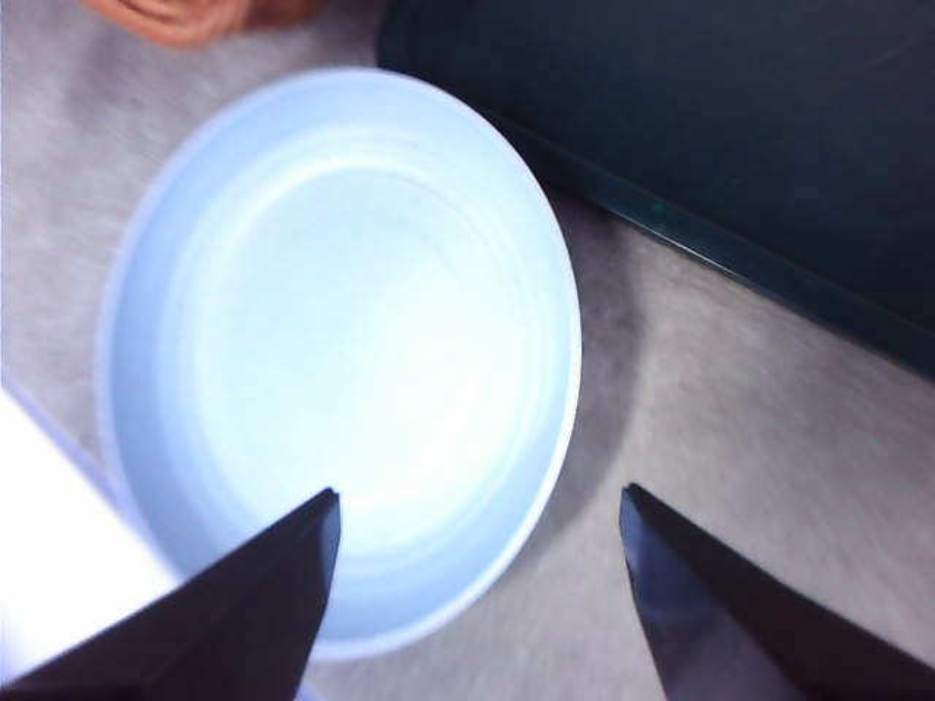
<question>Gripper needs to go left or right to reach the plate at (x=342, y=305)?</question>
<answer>Left.</answer>
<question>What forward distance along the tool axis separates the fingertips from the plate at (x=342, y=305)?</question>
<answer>13.8 cm.</answer>
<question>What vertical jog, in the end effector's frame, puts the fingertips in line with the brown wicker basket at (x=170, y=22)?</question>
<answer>9.4 cm up.</answer>
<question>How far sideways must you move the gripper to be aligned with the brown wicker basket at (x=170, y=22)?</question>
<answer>10.5 cm left.</answer>
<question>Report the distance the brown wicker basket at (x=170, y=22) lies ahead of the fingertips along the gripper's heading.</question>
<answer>14.3 cm.</answer>
